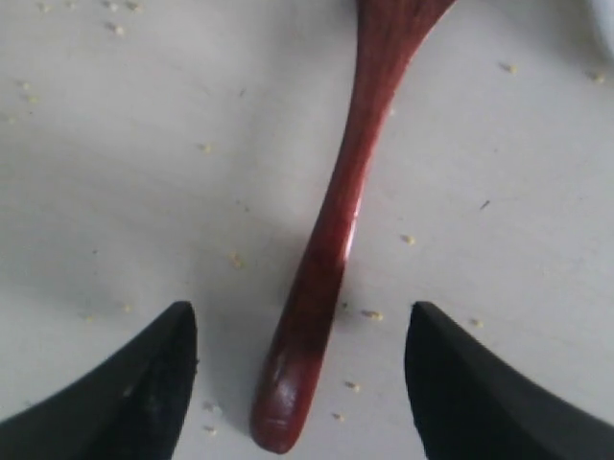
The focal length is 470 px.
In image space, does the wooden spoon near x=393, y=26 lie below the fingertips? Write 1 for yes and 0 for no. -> 0
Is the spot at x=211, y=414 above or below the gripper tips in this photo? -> below
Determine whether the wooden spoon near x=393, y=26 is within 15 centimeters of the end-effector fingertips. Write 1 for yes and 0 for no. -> 1
